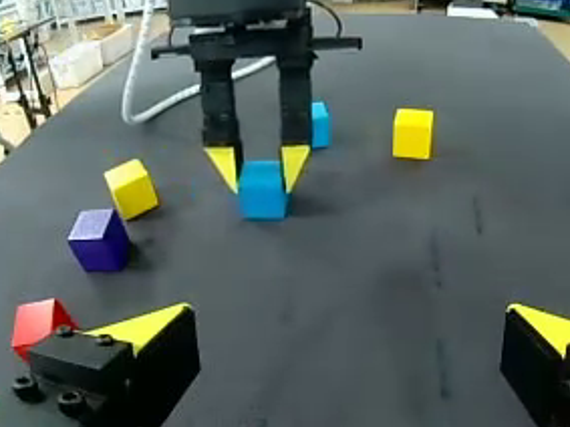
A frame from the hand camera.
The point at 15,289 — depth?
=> 26.7 cm
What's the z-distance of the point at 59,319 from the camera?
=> 21.4 cm
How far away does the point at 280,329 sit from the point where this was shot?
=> 22.6 cm
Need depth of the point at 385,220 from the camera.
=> 28.0 cm
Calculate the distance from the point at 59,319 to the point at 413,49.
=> 51.5 cm
